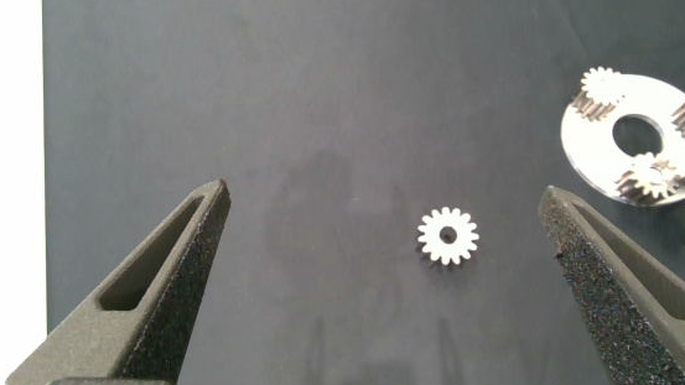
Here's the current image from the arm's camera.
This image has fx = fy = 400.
Could a parallel gripper set to 20 millimeters close around the small silver gear at [597, 98]? No
Checking: how far is the small silver gear at [597, 98] from my camera right now, in millimetres? Roughly is fine. Number only. 388
